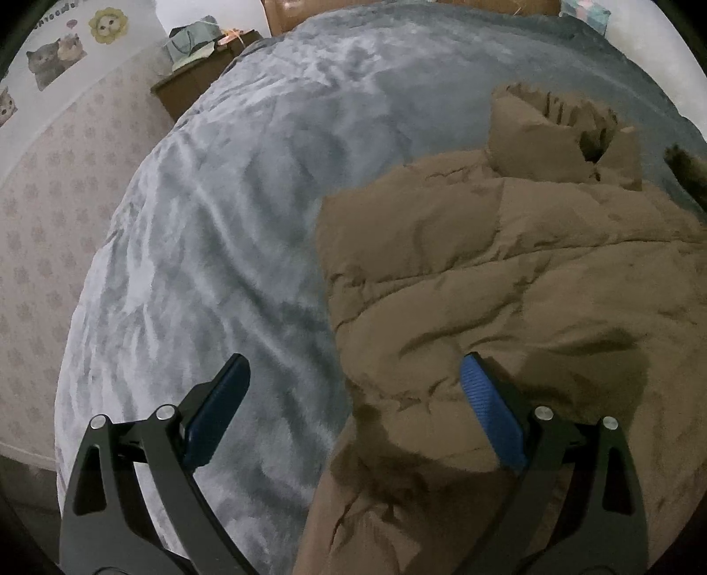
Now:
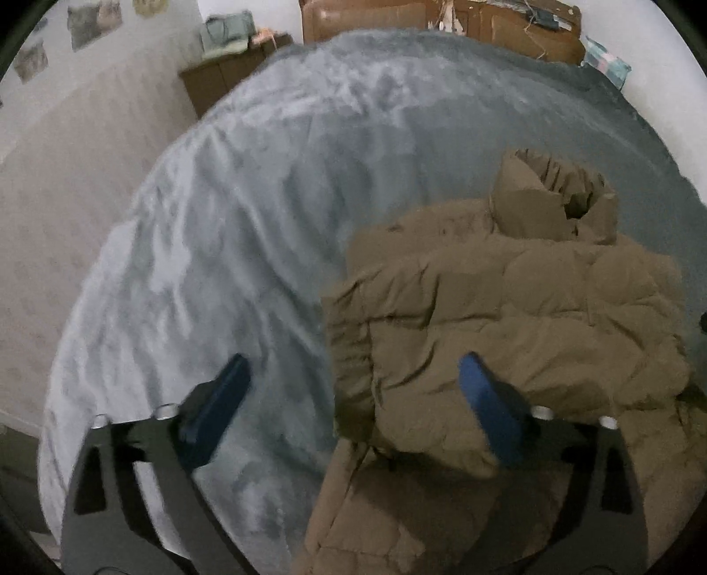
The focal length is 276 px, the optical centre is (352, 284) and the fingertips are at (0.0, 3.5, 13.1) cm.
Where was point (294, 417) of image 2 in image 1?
[269, 445]
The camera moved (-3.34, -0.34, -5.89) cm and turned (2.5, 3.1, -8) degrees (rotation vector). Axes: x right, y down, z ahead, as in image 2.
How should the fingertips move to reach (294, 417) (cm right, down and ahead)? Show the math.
In image 1: (269, 445)
Lens distortion: too large to triangulate
Depth ≈ 21.1 cm
Right of the camera ≈ -4.9 cm
Down from the camera ≈ 11.3 cm
From the fingertips = (right, down, depth) - fingertips = (-4.9, 11.3, 21.1) - (0.0, 3.5, 13.1) = (-4.9, 7.8, 8.0) cm
Would the fingertips close on that exact spot? no
